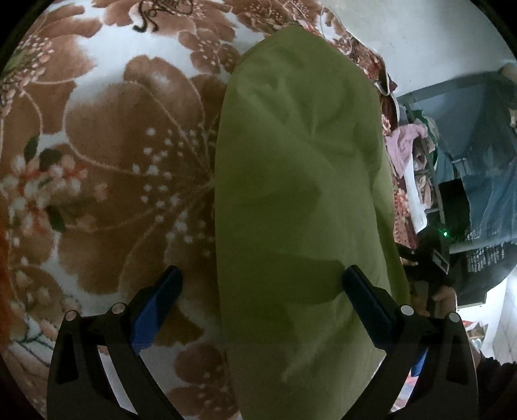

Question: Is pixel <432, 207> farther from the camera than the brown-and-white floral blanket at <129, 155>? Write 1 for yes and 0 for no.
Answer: 1

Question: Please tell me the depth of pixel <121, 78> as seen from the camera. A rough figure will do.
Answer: The depth is 4 inches.

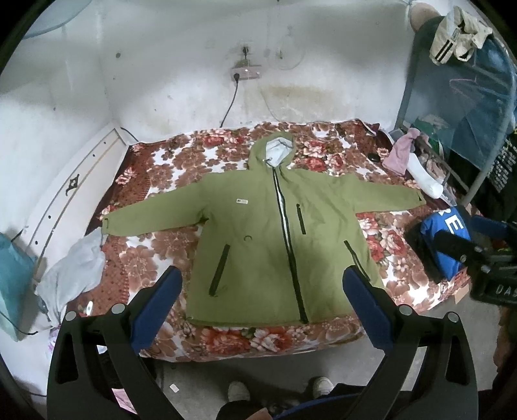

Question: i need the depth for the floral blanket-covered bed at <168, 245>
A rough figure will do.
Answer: 28 inches, roughly.

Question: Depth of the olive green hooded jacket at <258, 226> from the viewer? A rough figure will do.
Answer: Estimated at 31 inches.

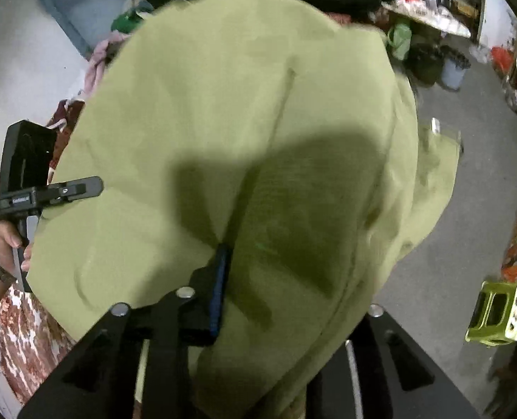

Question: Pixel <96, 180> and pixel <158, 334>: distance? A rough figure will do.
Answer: ~5 inches

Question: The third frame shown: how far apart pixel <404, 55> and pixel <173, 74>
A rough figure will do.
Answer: It's about 74 inches.

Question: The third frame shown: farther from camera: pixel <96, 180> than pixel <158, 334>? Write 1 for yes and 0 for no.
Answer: 1

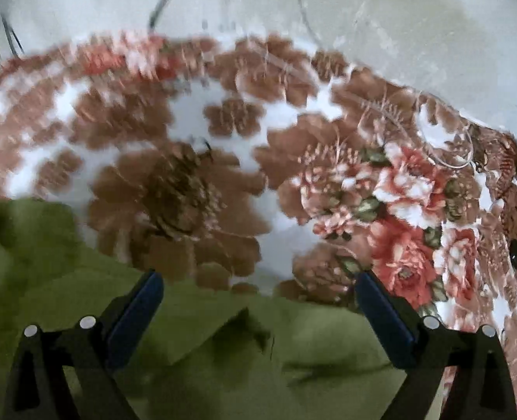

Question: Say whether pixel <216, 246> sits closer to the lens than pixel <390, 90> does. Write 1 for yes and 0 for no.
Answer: 1

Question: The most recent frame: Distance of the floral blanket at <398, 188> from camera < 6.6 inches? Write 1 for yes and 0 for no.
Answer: 0

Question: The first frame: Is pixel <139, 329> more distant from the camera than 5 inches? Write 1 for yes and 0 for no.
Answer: 0

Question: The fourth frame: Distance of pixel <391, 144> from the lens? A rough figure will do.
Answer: It's 14 inches away.

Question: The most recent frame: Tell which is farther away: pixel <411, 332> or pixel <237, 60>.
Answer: I think pixel <237, 60>.

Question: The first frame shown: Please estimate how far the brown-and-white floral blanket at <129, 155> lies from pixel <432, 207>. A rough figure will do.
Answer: Around 45 inches.

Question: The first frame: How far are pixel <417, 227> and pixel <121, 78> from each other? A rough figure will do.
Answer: 38 inches

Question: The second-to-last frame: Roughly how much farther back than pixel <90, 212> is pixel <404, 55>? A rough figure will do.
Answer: Around 37 inches deeper.

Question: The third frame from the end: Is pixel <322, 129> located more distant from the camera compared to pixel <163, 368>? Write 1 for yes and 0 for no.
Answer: 1

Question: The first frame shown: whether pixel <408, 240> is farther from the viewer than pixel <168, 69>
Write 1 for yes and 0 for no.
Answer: 1

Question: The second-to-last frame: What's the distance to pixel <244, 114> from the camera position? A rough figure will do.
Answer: The depth is 5 inches.

